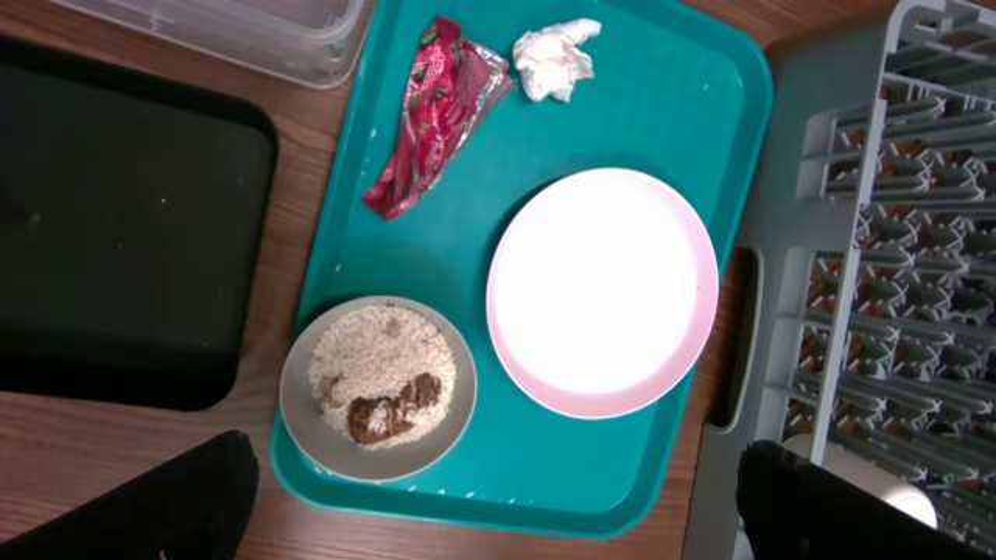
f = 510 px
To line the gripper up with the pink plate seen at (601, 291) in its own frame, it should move 7.8 cm right and 10.6 cm down.
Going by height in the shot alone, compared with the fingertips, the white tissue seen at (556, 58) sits higher.
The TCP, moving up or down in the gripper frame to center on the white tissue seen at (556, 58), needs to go 5.8 cm up.
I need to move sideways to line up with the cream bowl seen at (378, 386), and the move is 8.0 cm left.
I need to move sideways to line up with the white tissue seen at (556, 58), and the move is 3.8 cm right.
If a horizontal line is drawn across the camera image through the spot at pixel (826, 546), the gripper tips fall above it.
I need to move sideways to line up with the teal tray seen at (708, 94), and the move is 16.5 cm right.
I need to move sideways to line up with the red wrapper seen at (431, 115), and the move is 4.4 cm left.
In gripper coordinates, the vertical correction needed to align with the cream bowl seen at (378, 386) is 13.9 cm down.
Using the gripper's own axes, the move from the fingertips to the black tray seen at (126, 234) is 23.1 cm left, 3.8 cm down and 22.1 cm forward.
